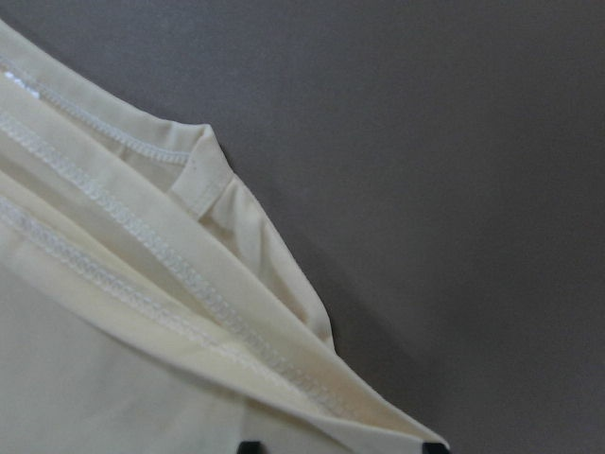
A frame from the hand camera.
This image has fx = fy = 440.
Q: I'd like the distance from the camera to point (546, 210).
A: 16.9 cm
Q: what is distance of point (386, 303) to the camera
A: 16.6 cm
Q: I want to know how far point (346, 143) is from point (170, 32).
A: 8.8 cm
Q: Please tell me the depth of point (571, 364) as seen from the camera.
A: 16.1 cm
